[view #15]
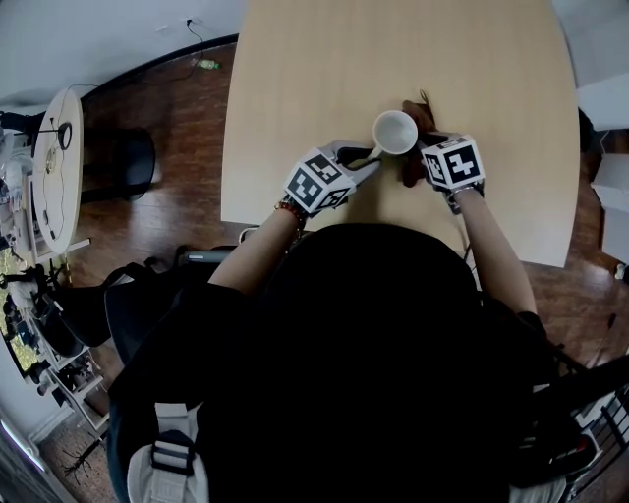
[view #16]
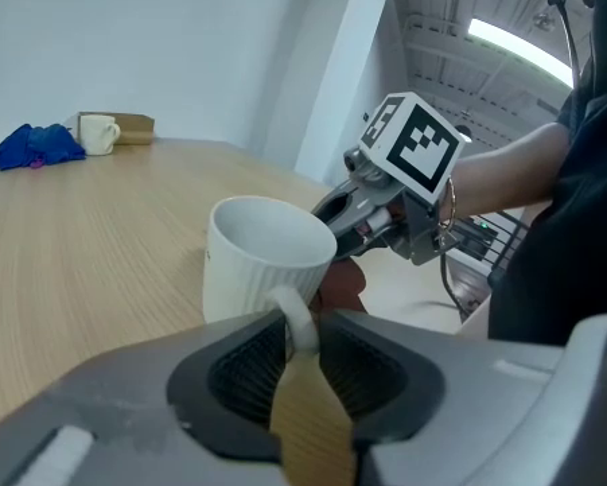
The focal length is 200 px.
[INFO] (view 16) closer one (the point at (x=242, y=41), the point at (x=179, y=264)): The point at (x=179, y=264).
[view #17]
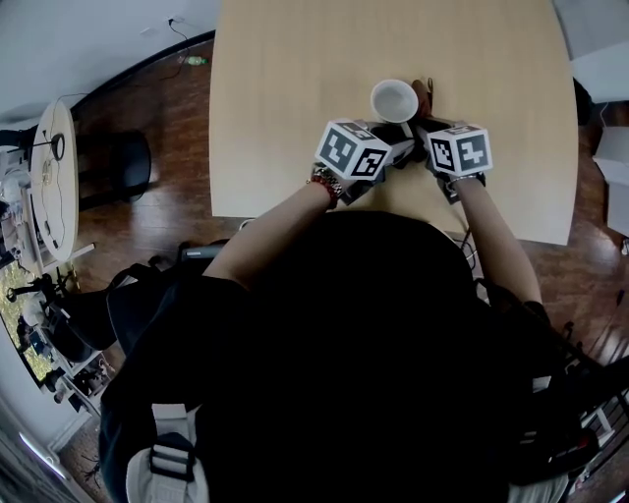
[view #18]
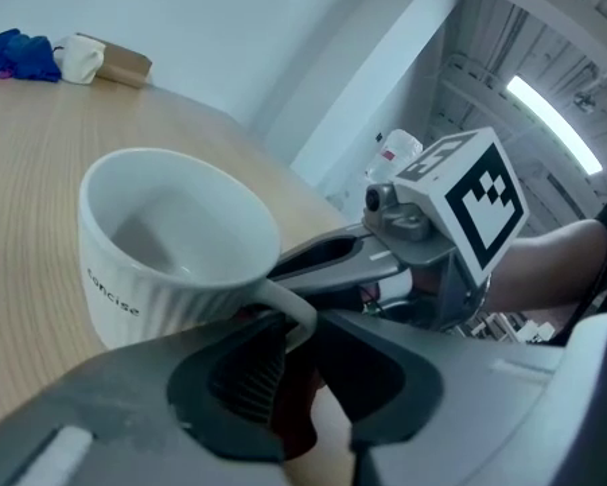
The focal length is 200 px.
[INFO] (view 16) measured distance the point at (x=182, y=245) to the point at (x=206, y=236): 1.5 in.
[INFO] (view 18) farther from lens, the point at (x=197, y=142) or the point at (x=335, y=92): The point at (x=335, y=92).
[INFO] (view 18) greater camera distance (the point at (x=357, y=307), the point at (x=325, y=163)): The point at (x=325, y=163).
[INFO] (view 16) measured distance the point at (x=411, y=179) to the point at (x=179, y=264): 9.3 in.
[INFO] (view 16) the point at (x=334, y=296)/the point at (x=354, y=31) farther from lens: The point at (x=354, y=31).
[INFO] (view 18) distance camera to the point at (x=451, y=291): 3.7 in.
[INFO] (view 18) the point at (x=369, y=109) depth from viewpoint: 42.1 in.
